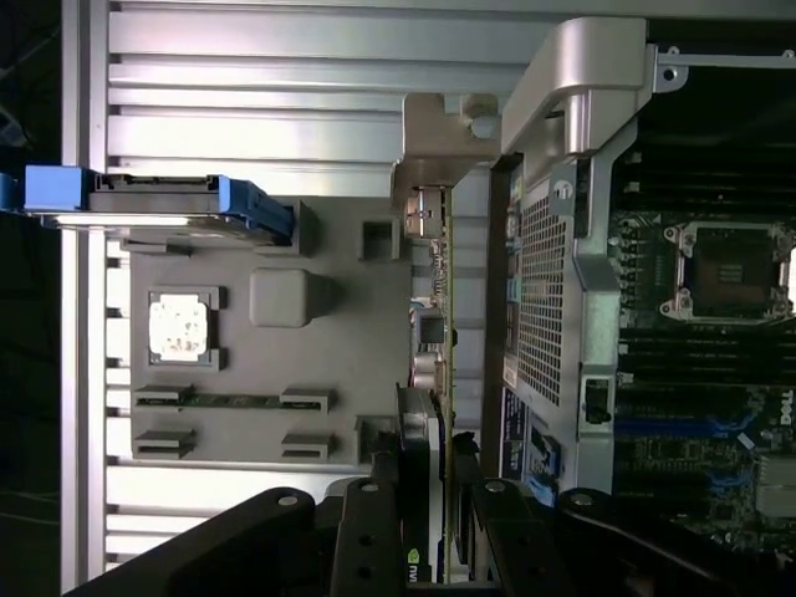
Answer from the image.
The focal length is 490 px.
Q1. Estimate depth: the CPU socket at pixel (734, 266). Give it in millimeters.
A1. Looks like 360 mm.

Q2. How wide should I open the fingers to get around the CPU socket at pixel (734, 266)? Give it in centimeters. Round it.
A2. I'd put it at 8 cm.

